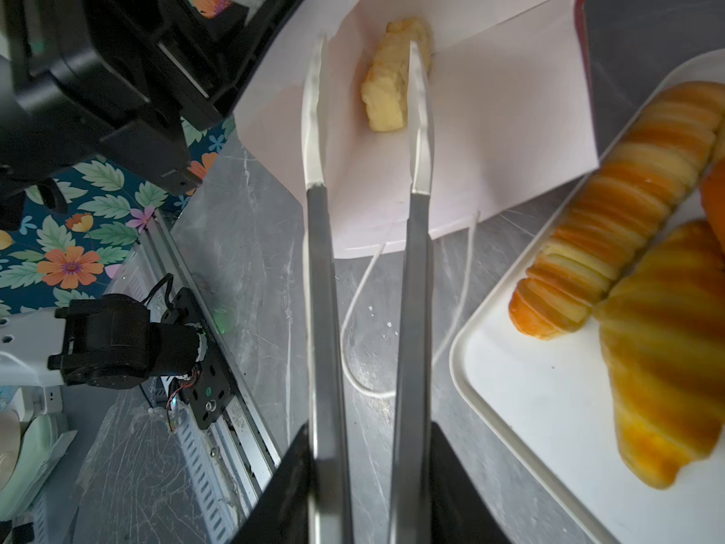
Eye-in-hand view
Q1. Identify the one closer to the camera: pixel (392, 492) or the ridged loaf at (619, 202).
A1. The closer one is pixel (392, 492).

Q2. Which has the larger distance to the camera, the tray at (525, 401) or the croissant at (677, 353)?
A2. The tray is the farther one.

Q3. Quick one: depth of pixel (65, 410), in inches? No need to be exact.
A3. Maybe 23 inches.

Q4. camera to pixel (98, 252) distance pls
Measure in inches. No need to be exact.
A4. It's 24 inches away.

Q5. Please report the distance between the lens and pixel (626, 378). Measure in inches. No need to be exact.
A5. Roughly 7 inches.

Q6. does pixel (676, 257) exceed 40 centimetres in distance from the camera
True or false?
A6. false

